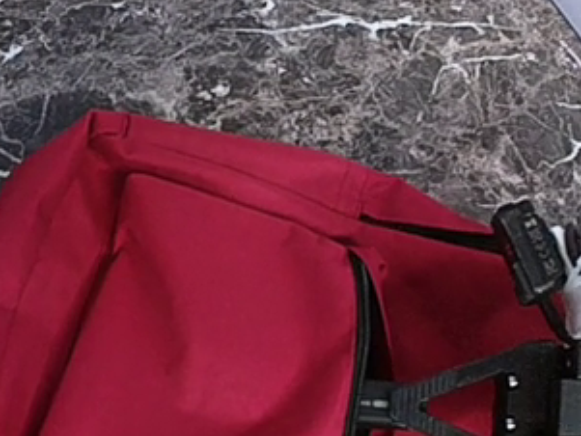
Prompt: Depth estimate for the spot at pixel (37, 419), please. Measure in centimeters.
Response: It's roughly 31.4 cm from the lens.

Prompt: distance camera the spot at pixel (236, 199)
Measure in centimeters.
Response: Somewhere near 41.6 cm.

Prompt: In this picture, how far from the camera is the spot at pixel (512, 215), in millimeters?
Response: It's 349 mm away.

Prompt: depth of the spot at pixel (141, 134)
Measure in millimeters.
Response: 392 mm or so.

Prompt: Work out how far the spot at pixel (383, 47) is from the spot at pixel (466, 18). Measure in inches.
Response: Roughly 4.9 in in a straight line.

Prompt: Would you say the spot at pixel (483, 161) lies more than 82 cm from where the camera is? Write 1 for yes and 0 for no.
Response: 0

